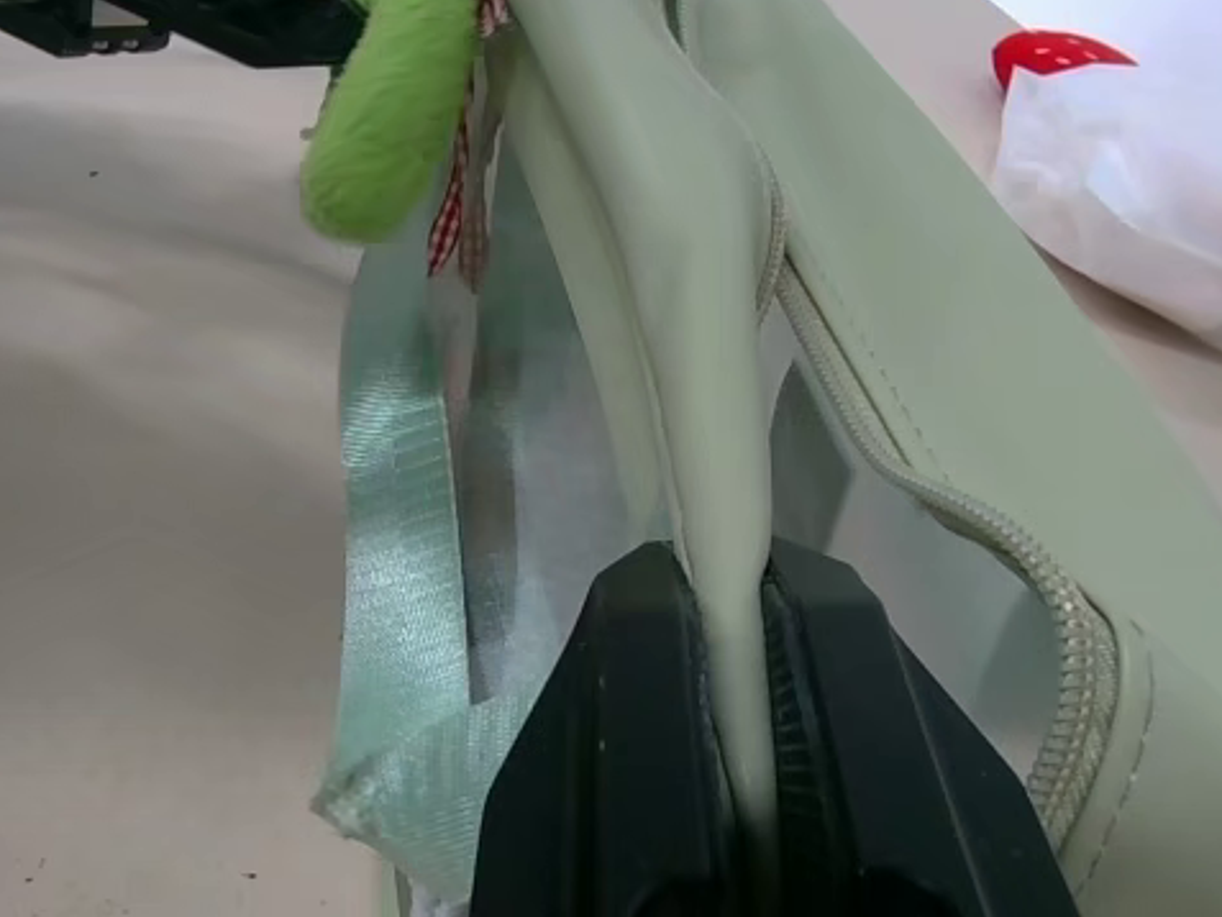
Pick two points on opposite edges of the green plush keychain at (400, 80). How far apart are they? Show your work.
True size ≈ 1.8 cm
Opposite edges: (350, 66), (463, 98)
Size in pixels = sqrt((463 - 350)^2 + (98 - 66)^2) = 117 px
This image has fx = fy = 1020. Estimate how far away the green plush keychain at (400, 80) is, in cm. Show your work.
Depth = focal length * true size / size in pixels = 1020 * 1.8 / 117 = 15.7 cm
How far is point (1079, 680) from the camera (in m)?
0.076
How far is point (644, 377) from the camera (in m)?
0.109
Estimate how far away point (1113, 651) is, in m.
0.078
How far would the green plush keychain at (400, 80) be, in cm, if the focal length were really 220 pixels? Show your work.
Depth = focal length * true size / size in pixels = 220 * 1.8 / 117 = 3.4 cm
